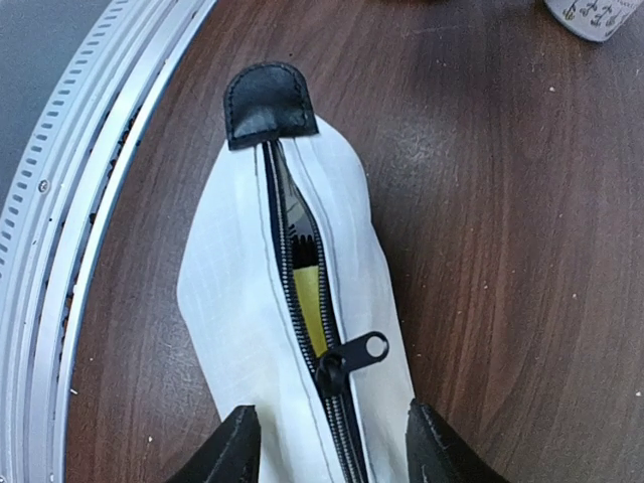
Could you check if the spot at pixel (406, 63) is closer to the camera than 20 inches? yes
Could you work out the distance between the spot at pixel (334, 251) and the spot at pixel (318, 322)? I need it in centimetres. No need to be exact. 2 centimetres
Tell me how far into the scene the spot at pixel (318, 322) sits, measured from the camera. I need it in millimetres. 88 millimetres
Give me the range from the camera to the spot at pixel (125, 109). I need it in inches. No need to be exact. 9 inches
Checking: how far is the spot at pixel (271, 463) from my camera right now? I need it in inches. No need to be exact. 3 inches
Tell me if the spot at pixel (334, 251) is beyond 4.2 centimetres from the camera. yes
